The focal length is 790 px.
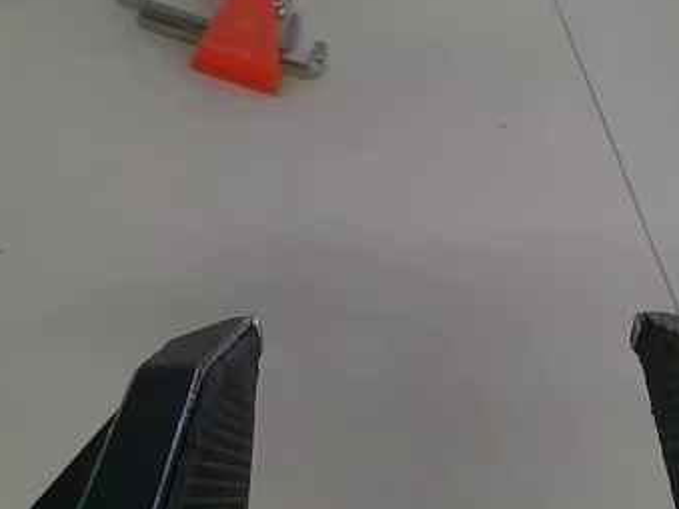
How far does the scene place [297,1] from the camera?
29.2 centimetres

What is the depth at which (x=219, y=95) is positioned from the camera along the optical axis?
0.259 metres

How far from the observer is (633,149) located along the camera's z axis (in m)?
0.327

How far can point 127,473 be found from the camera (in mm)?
65

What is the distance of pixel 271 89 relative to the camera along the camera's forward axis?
268 millimetres

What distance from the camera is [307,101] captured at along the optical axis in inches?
10.68

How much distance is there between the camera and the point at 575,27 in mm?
354

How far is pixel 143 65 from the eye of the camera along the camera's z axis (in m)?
0.254

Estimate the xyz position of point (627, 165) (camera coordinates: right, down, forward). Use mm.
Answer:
(116, -36, 321)

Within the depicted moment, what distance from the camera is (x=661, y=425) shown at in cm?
9.5

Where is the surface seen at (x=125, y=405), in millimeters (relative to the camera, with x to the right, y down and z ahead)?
(-20, 14, 72)
